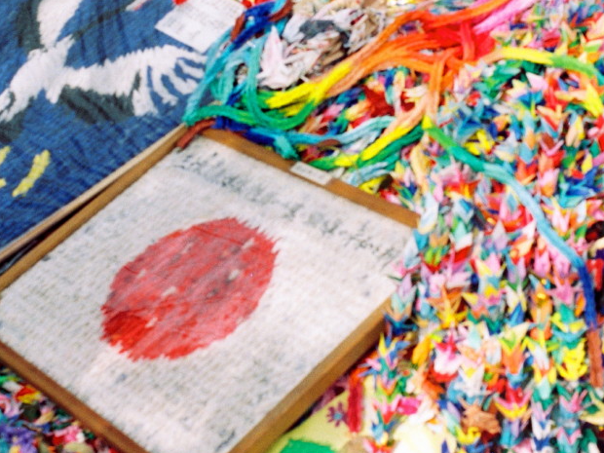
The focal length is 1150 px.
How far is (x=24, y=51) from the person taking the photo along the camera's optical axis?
3.87m

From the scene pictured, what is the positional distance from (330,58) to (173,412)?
46.5 inches

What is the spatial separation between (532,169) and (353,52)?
78 centimetres

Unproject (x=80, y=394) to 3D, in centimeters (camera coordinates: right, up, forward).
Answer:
(-53, -40, 279)

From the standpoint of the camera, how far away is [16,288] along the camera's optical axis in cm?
310

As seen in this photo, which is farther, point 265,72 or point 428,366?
point 265,72

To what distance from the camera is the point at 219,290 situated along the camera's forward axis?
289cm

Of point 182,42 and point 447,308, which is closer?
point 447,308

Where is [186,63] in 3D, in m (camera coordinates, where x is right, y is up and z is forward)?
(-0.36, 0.50, 3.53)

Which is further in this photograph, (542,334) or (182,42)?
(182,42)

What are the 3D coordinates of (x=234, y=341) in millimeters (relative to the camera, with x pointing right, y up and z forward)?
(-160, -272, 2769)

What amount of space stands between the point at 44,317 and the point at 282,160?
752 mm

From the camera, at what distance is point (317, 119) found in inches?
128

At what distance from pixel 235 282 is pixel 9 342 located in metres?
0.60

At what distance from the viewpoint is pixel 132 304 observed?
2937 mm

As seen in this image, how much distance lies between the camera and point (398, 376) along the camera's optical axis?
8.82ft

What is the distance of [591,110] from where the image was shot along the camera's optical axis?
9.20 ft

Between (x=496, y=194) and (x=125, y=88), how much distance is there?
1.36m

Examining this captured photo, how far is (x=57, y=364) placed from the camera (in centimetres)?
287

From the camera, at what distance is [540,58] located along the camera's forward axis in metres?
2.90

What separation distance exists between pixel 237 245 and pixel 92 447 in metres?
0.62
